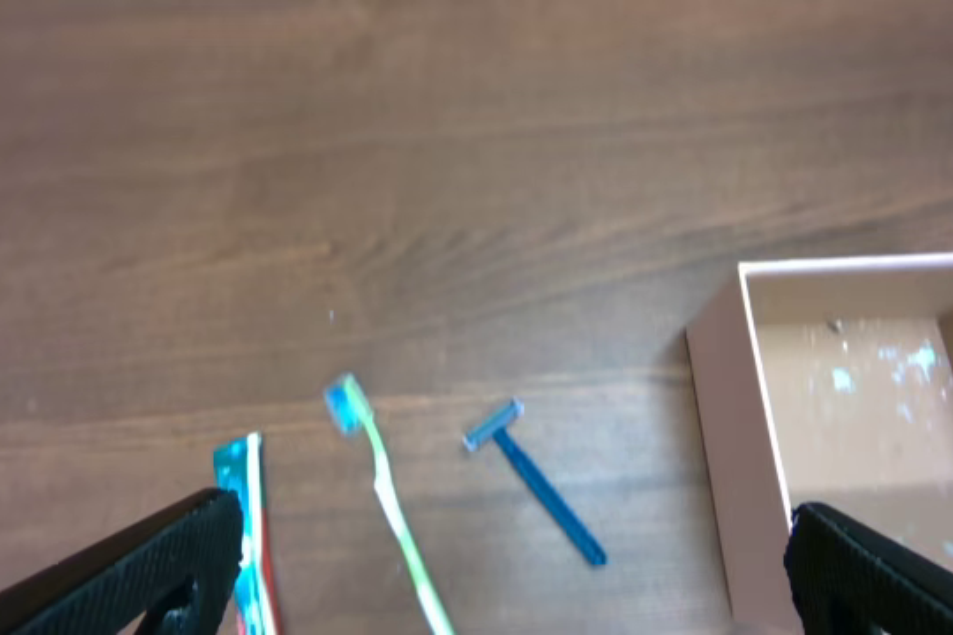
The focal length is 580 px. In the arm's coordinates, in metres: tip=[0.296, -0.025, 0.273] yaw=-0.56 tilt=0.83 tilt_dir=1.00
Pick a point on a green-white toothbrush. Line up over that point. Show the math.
Green-white toothbrush: at (394, 512)
Spot straight below the gripper: (503, 536)
Offset right in the picture ≈ -0.069 m
Offset up in the picture ≈ 0.014 m
Picture right, in the arm's axes = (cos(yaw), sin(yaw)) = (cos(-0.56), sin(-0.56)) = (0.847, -0.531)
Picture up, in the arm's axes = (-sin(yaw), cos(yaw)) = (0.531, 0.847)
Move = offset right × picture right + offset up × picture up = -0.069 × (0.847, -0.531) + 0.014 × (0.531, 0.847) = (-0.051, 0.048) m
Goal = tip + move = (0.296, -0.025) + (-0.051, 0.048) = (0.245, 0.023) m
Length of the move = √((-0.051)² + 0.048²) = 0.070 m
Lined up before moving (within 0.02 m)? 0.070 ≥ 0.02, so no
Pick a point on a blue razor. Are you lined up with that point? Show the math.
Blue razor: at (539, 485)
Spot straight below the gripper: (503, 536)
Offset right in the picture ≈ 0.023 m
Offset up in the picture ≈ 0.031 m
Picture right, in the arm's axes = (cos(yaw), sin(yaw)) = (cos(-0.56), sin(-0.56)) = (0.847, -0.531)
Picture up, in the arm's axes = (-sin(yaw), cos(yaw)) = (0.531, 0.847)
Move = offset right × picture right + offset up × picture up = 0.023 × (0.847, -0.531) + 0.031 × (0.531, 0.847) = (0.036, 0.014) m
Goal = tip + move = (0.296, -0.025) + (0.036, 0.014) = (0.332, -0.011) m
Length of the move = √(0.036² + 0.014²) = 0.039 m
Lined up (within 0.02 m)? 0.039 ≥ 0.02, so no
